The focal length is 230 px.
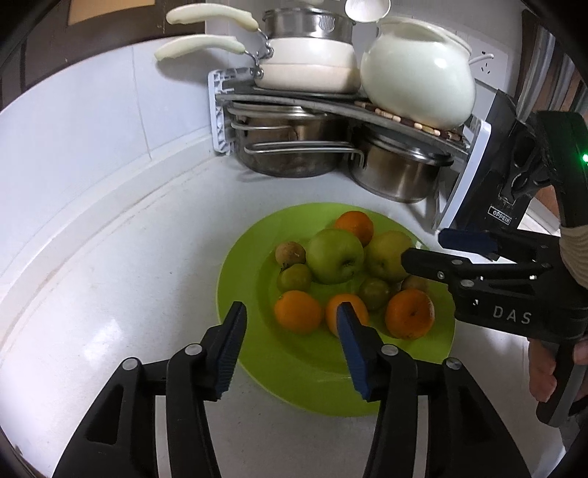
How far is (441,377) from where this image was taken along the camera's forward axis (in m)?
0.058

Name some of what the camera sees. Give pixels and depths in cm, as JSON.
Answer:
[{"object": "flat green plastic plate", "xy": [243, 257], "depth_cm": 20.5}]

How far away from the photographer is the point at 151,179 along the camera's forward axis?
29.8cm

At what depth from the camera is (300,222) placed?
24.9 centimetres

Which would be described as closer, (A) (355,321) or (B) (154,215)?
(A) (355,321)

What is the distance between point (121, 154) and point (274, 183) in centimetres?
24.5

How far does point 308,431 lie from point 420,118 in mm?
315

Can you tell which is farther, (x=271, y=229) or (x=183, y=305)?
(x=271, y=229)

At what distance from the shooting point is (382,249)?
185 millimetres

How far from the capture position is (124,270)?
204 mm

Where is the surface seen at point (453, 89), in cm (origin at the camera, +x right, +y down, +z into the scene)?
(17.2, -16.8, 14.6)

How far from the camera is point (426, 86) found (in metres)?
0.158

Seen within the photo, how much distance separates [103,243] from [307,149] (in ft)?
0.994

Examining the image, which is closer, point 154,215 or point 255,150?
point 255,150

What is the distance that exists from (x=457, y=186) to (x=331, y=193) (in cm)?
17.8

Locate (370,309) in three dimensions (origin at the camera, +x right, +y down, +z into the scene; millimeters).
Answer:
(67, 50, 177)

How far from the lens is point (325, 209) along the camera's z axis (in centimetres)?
26.0

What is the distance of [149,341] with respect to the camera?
6.17 inches
